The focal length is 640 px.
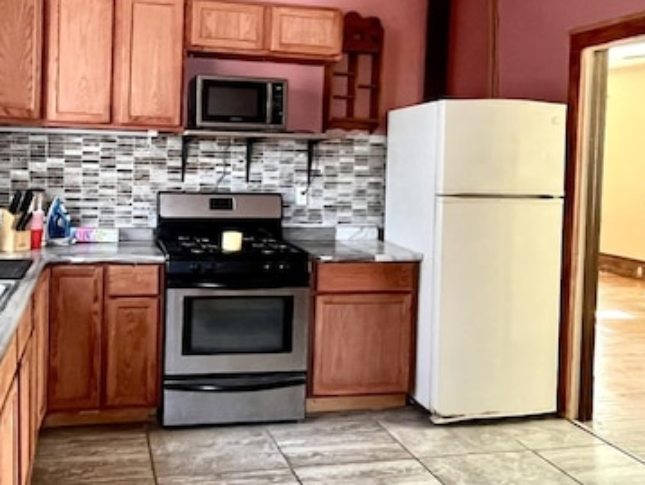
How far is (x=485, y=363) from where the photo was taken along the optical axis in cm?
357

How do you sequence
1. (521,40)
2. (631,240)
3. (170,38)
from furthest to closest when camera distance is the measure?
1. (631,240)
2. (521,40)
3. (170,38)

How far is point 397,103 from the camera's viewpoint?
4.11 meters

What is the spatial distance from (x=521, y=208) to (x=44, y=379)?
2513 mm

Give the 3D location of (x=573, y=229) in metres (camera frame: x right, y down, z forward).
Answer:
(1.33, -0.08, 3.71)

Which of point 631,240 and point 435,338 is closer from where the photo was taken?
point 435,338

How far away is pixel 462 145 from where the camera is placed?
3358mm

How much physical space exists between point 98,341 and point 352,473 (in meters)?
1.33

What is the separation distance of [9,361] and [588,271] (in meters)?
3.02

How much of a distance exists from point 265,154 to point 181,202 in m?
0.61

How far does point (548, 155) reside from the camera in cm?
352

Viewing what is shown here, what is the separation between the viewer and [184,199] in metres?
3.62

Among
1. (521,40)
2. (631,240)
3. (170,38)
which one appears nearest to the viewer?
(170,38)

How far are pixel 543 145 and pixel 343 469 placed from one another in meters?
1.91

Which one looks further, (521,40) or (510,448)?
(521,40)

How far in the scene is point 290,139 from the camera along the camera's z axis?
3.88 m

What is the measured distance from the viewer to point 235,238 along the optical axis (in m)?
3.40

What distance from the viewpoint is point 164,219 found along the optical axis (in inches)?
142

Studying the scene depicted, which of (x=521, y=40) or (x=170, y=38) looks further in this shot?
(x=521, y=40)

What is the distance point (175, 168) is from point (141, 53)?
2.39ft

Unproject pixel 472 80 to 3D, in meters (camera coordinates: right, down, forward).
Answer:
(0.96, -1.06, 4.26)

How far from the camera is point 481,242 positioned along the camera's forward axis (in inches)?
136

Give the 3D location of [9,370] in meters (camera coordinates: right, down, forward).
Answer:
(-0.93, 0.38, 1.86)
